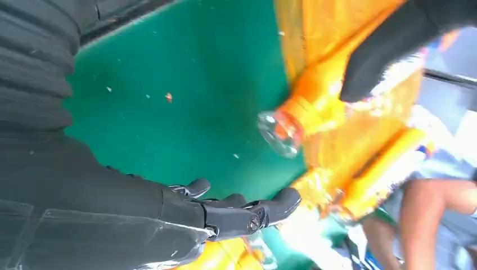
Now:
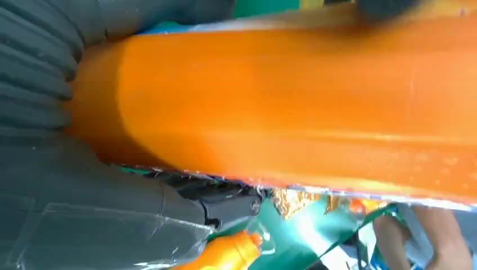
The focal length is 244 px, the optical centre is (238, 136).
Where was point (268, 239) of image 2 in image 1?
[269, 255]
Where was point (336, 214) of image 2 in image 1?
[327, 221]
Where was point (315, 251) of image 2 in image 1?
[311, 257]
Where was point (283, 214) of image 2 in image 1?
[280, 229]
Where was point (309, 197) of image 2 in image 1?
[301, 211]
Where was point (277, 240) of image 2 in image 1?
[275, 253]
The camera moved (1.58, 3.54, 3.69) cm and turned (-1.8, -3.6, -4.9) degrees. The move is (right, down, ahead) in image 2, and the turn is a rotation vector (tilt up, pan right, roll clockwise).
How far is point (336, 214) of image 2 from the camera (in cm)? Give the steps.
Same point in image 1: (327, 221)
Lens distortion: small
With the camera's turn undone = (327, 221) rotated by (1.8, 3.6, 4.9) degrees = (336, 222)
Parallax in y = 222 − 214 = 8 px, too small to triangulate
Estimated depth ≈ 61.9 cm
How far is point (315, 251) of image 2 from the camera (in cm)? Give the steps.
Same point in image 1: (311, 257)
Lens distortion: small
With the camera's turn undone = (311, 257) rotated by (1.8, 3.6, 4.9) degrees = (316, 256)
Parallax in y = 256 − 251 = 5 px, too small to triangulate
Estimated depth ≈ 69.7 cm
